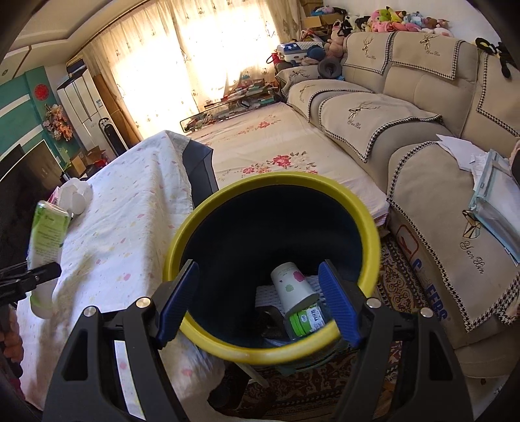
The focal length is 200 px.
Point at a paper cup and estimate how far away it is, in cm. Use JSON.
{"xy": [296, 295], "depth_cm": 31.2}
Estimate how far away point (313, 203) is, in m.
0.254
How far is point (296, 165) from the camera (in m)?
1.103
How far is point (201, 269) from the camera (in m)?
0.260
